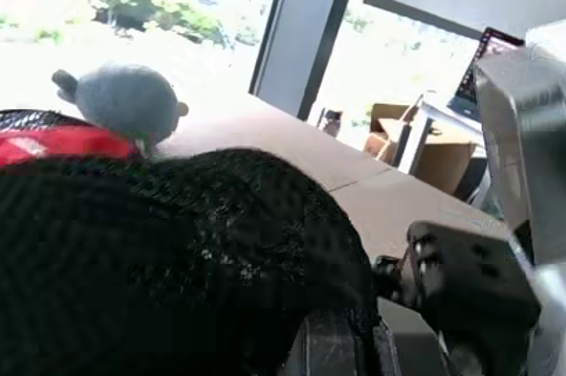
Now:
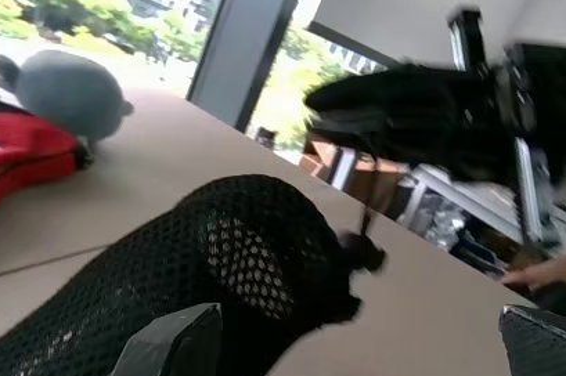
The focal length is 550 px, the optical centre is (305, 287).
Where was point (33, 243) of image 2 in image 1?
hidden
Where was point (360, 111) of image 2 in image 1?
moved
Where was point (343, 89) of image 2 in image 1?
moved
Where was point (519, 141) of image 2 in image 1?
moved
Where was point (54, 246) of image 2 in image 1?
hidden
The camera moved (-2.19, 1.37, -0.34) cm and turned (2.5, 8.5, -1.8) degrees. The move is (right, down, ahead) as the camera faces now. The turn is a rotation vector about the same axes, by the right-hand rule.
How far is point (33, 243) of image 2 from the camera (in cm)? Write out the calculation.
Same point in image 1: hidden, so can't triangulate
Estimated depth ≈ 31.4 cm
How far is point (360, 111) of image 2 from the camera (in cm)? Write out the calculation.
Same point in image 1: it moved, so can't triangulate
Estimated depth ≈ 21.9 cm
